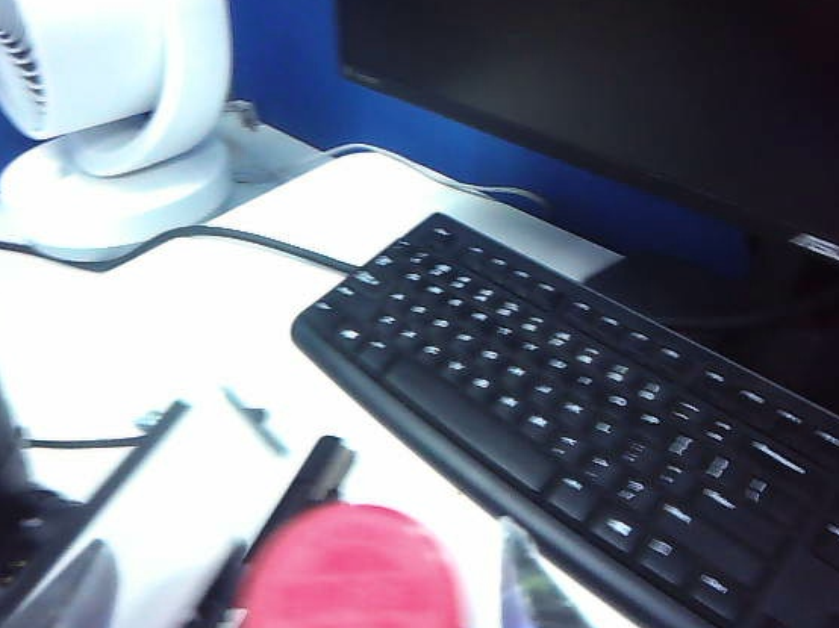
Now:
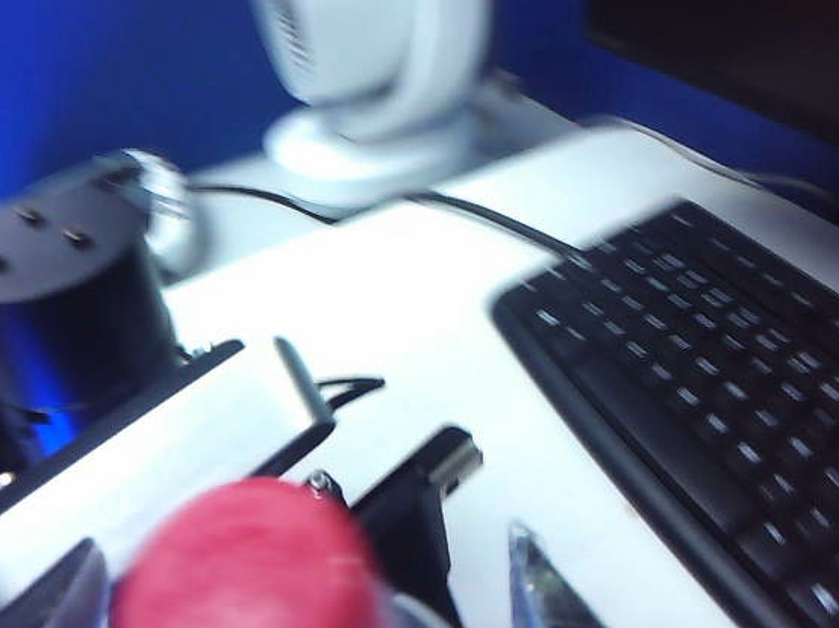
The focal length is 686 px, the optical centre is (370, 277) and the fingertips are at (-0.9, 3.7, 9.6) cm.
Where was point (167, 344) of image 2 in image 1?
[15, 438]
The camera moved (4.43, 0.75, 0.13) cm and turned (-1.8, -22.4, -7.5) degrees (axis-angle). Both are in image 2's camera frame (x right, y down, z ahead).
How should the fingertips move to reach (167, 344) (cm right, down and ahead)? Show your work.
Match in image 1: (15, 438)
Lens distortion: small
With the camera's turn undone = (15, 438) rotated by (1.8, 22.4, 7.5) degrees = (297, 373)
Parallax in x = 297 - 167 = 130 px
Pixels from centre = 297 - 370 = -73 px
Depth = (focal length * move right - pixels from centre * move ahead) / parallax = (686 * 4.43 - (-73) * 0.13) / 130 = (3038.98 - (-9.49)) / 130 = 3048.47 / 130 = 23.4 cm
Right of the camera = (x - centre x) * depth / focal length = (167 - 370) * 23.4 / 686 = -6.9 cm
Down from the camera = (y - centre y) * depth / focal length = (344 - 277) * 23.4 / 686 = 2.3 cm
From the fingertips = (right, down, depth) - fingertips = (-6.9, 2.3, 23.4) - (-0.9, 3.7, 9.6) = (-6.0, -1.4, 13.8) cm
Would the fingertips close on that exact spot? no
